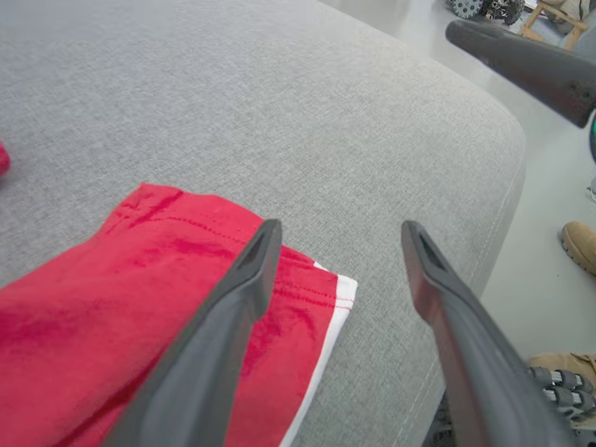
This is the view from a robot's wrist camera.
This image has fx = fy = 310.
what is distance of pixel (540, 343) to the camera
Somewhere near 20.3 in.
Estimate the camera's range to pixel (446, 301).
I'd estimate 2.8 in.
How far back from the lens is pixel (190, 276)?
About 4.6 in.
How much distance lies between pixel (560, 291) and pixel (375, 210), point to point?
Just about 26.7 in.
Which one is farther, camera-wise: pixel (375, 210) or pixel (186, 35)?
The more distant is pixel (186, 35).
